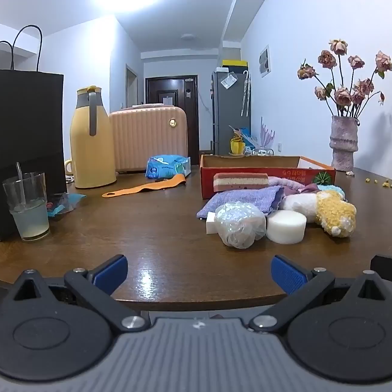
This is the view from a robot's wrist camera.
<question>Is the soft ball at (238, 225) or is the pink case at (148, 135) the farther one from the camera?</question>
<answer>The pink case.</answer>
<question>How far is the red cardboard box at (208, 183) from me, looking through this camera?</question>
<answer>Around 0.478 m.</answer>
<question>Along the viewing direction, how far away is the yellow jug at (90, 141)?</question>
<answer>Around 0.577 m.</answer>
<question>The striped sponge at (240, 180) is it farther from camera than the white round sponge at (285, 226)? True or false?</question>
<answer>True.</answer>
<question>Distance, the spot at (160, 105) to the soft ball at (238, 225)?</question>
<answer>Around 0.682 m.</answer>
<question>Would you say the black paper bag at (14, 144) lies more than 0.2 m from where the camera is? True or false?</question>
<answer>True.</answer>
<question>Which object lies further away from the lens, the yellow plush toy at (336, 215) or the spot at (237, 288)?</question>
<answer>The yellow plush toy at (336, 215).</answer>
